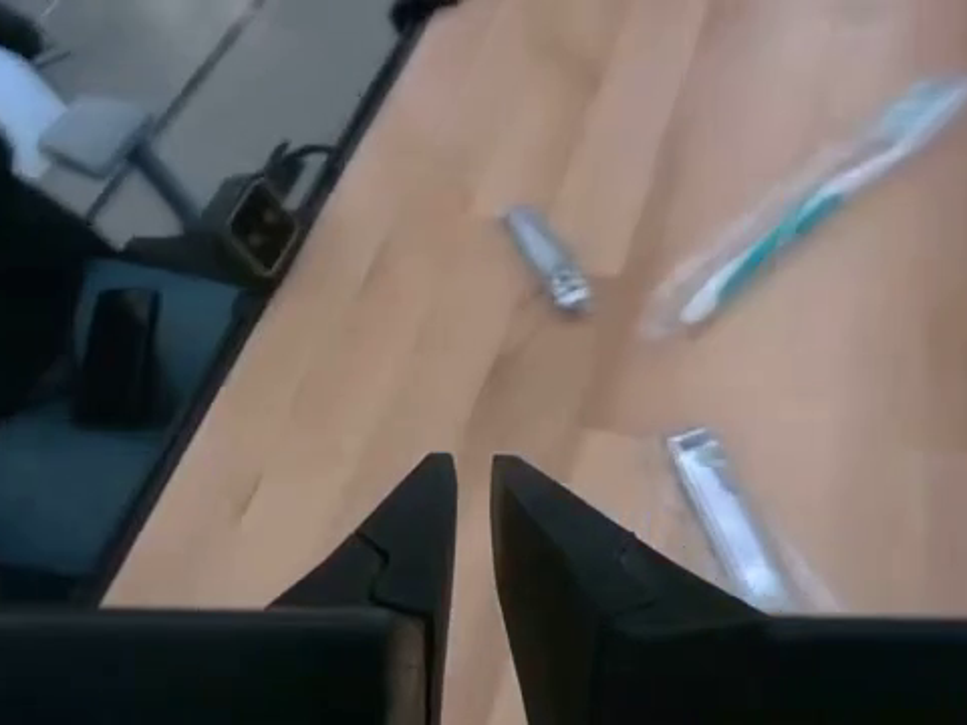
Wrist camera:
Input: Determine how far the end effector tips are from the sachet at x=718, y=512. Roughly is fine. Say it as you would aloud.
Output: One hundred fifty-five millimetres.
